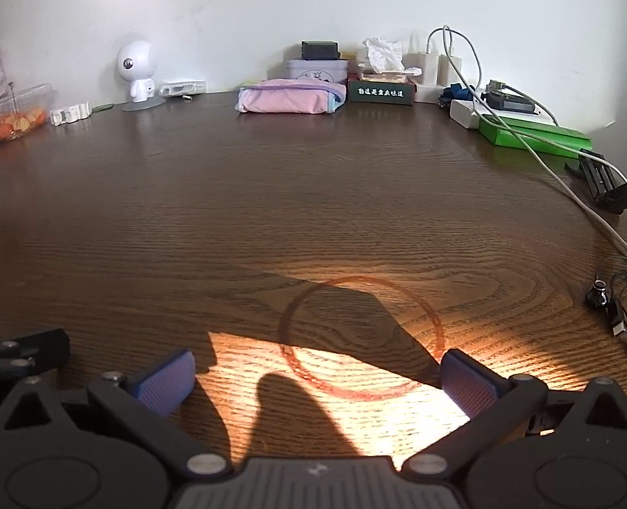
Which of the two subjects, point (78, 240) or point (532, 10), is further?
point (532, 10)

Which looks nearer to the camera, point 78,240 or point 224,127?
point 78,240

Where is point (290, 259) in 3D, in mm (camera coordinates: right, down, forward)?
(-14, 3, 219)

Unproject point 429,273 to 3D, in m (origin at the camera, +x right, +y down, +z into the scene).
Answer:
(0.066, 0.011, 0.207)

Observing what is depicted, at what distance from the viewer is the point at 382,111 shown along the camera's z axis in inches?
20.09

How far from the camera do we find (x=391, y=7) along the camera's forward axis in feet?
1.804

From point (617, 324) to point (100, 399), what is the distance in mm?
234

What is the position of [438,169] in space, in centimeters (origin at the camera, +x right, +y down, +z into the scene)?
(11.6, -8.0, 33.1)

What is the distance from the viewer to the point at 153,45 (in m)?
0.621

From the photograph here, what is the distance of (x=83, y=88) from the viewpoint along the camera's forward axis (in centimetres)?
66.9

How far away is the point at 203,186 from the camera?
307mm

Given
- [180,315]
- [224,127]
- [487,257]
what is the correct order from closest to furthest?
[180,315]
[487,257]
[224,127]

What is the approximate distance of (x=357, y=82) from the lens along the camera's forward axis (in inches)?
21.33

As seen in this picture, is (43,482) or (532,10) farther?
(532,10)

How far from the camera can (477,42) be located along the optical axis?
55.8 cm

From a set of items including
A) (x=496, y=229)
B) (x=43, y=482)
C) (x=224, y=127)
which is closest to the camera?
(x=43, y=482)

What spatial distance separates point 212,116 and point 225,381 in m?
0.448

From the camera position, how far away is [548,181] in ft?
1.066

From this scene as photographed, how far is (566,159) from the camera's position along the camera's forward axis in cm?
37.5

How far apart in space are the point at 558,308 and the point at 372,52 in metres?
0.488

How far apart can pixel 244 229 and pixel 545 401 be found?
0.683 ft

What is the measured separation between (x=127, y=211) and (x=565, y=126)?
2.555 feet

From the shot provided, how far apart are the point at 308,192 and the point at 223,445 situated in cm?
20.7
